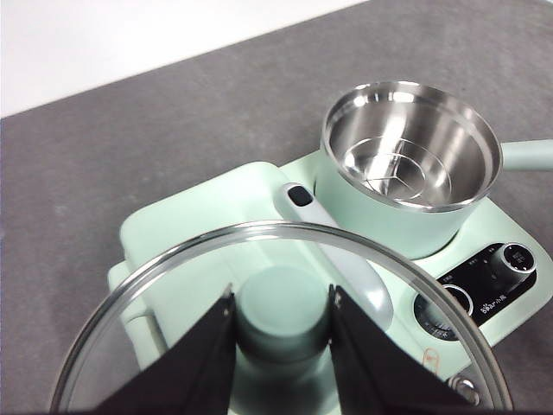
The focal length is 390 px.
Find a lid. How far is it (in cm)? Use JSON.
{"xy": [268, 272], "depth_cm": 12.2}
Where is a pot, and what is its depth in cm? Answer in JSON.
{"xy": [411, 159], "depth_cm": 41.5}
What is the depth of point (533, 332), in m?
0.39
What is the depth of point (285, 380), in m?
0.12
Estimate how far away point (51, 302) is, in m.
0.40
